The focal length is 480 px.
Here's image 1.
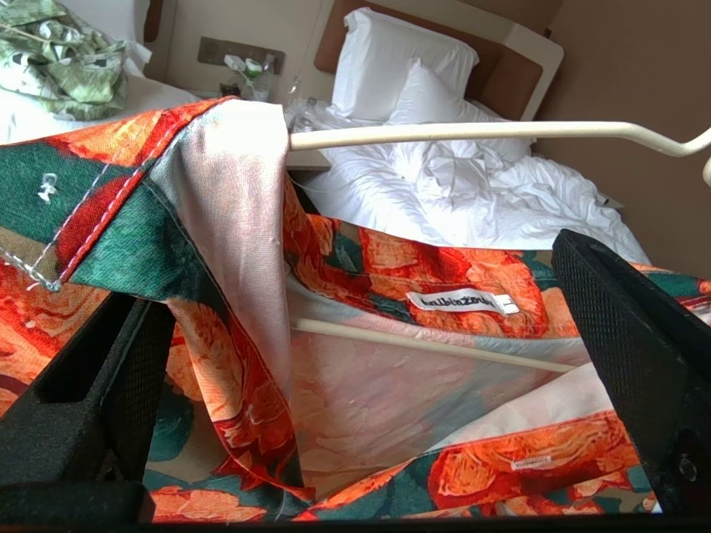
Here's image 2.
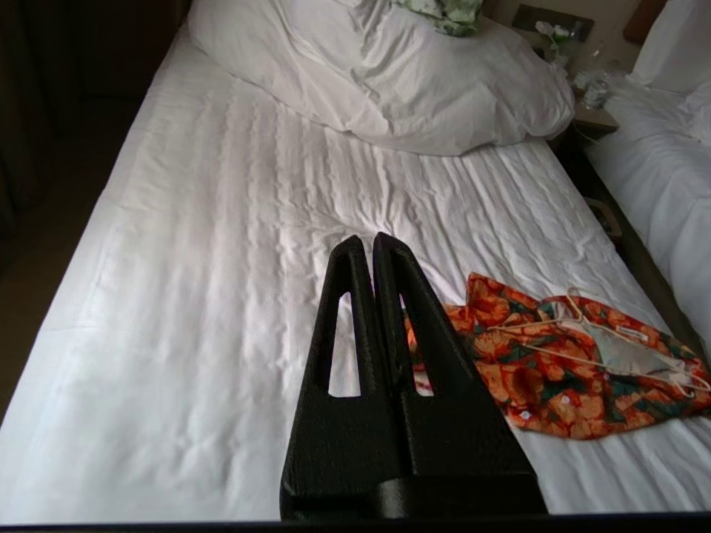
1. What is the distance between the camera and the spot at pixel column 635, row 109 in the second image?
1.90 metres.
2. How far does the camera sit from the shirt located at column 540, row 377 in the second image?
0.78 metres.
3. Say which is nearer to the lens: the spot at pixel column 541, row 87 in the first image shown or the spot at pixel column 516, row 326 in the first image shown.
The spot at pixel column 516, row 326 in the first image shown.
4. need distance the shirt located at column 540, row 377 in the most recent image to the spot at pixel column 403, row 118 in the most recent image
0.72 metres.
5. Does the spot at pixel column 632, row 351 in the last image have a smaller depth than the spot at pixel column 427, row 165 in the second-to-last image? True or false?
True.
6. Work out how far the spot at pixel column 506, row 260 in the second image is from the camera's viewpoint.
1.04 metres.
